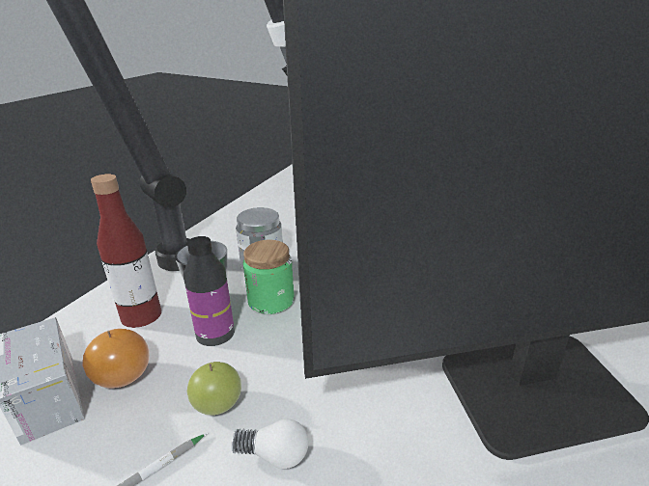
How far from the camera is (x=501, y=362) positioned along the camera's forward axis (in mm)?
616

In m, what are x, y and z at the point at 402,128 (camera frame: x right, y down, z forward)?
(0.064, -0.094, 0.369)

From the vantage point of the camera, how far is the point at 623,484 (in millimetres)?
466

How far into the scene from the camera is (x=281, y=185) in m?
1.202

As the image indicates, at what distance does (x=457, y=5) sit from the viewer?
1.081 ft

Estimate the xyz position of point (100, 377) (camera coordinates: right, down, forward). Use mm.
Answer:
(-271, 164, 581)

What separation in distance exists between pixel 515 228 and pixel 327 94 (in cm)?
23.0

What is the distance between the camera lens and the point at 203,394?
1.775ft

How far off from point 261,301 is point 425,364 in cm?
26.8

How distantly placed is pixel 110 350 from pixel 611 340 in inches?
27.59

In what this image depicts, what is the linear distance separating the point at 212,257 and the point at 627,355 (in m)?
0.609

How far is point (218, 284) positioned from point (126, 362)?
144 mm

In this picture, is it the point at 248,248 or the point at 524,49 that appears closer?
the point at 524,49

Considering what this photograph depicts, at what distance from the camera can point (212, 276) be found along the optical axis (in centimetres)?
62.9

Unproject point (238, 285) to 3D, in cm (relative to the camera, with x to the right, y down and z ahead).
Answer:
(-14.9, 7.5, 81.1)

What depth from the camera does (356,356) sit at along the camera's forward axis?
0.486m

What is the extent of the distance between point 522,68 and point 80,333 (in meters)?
0.690

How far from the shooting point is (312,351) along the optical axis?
1.547 ft

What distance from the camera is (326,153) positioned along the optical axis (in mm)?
369
